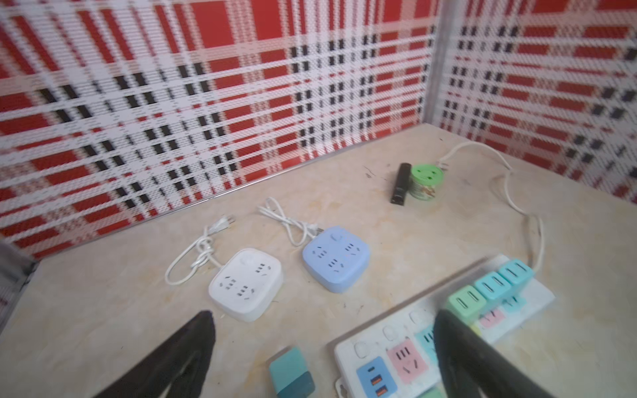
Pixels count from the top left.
distance from the loose teal plug at 291,374 to the white power strip at 348,360: 7cm
depth at the white power strip at 348,360: 27cm
dist the point at 352,201 to the point at 146,249: 45cm
